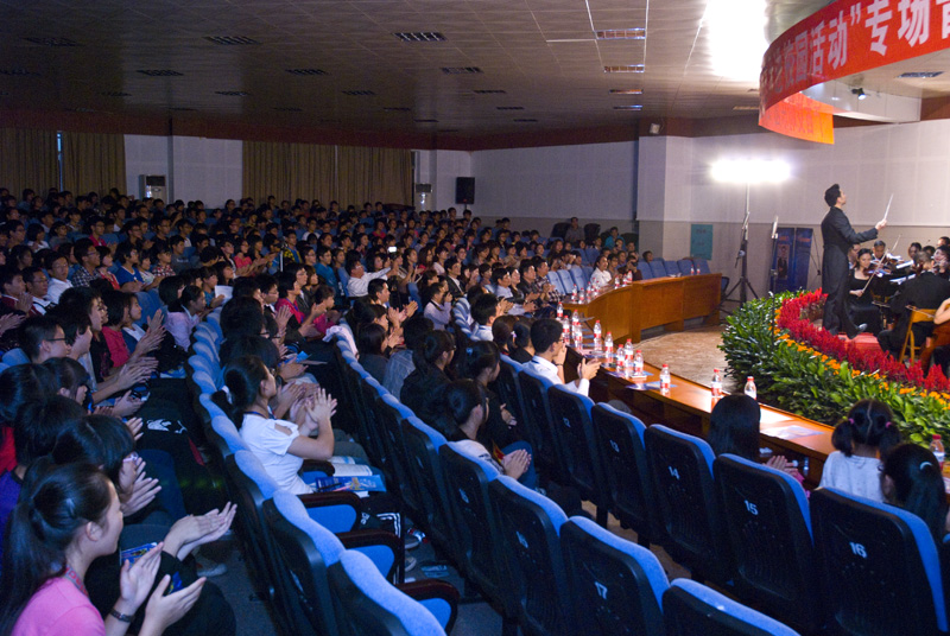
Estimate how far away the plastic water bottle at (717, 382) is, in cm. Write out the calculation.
Opposite edges: (717, 368), (717, 397)
True size ≈ 18.3 cm
Size in the image = 397 − 368 = 29 px
Focal length ≈ 770 px
Distance from the camera = focal length × true size ÷ size in the image = 770 × 18.3 ÷ 29 = 485.9 cm
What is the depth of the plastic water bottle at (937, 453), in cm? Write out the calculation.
Opposite edges: (933, 434), (944, 466)
True size ≈ 15.9 cm
Size in the image = √((944 − 933)² + (466 − 434)²) = 34 px
Distance from the camera = focal length × true size ÷ size in the image = 770 × 15.9 ÷ 34 = 360.1 cm
